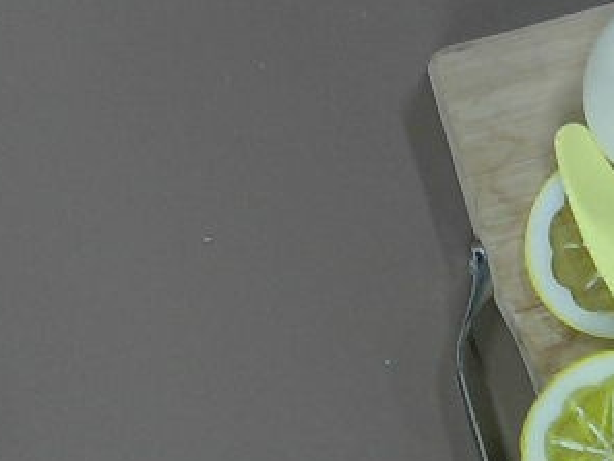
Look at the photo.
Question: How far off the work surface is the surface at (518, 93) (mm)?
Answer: Its height is 17 mm.

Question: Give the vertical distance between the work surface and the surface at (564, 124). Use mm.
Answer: It's 18 mm up.

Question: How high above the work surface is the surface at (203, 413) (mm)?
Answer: It's 0 mm up.

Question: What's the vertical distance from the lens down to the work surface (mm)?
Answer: It's 308 mm up.

